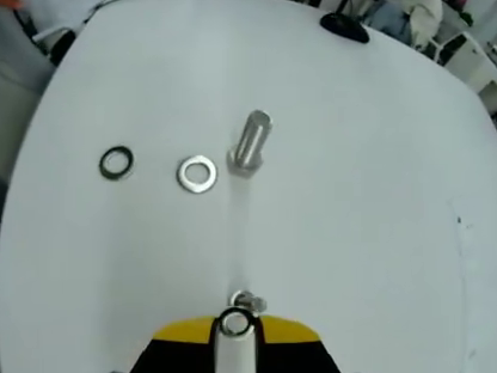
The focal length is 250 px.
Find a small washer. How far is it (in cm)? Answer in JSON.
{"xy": [197, 188], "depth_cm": 21.8}
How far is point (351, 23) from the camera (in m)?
0.357
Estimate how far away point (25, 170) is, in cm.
19.7
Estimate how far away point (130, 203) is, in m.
0.205
